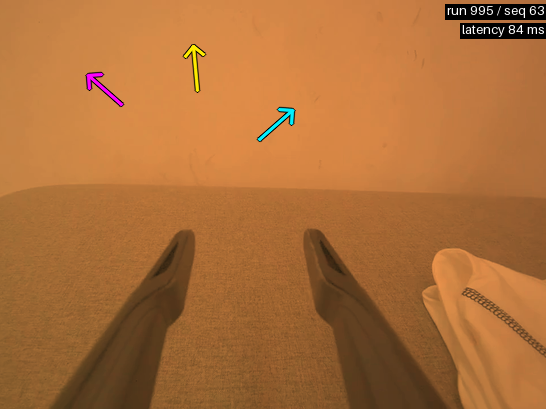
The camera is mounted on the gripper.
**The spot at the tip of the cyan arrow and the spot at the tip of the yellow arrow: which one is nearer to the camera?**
spot at the tip of the yellow arrow

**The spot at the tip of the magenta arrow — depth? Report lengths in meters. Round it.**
0.47

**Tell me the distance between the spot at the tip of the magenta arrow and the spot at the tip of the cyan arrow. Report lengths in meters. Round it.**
0.37

